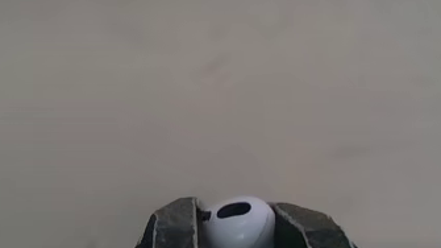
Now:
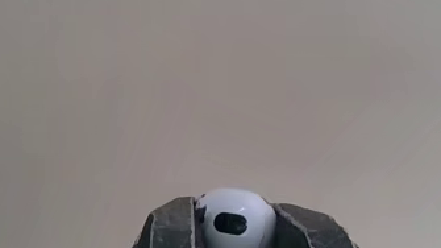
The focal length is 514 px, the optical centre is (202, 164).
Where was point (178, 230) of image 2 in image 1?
on the gripper
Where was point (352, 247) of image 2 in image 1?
on the gripper
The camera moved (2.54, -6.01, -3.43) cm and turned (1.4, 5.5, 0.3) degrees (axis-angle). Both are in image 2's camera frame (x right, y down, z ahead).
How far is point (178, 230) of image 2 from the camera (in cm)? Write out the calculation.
Same point in image 1: it moves with the camera, so can't triangulate
Estimated depth ≈ 8.2 cm
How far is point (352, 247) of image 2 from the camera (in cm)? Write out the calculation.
Same point in image 1: it moves with the camera, so can't triangulate
Estimated depth ≈ 7.6 cm
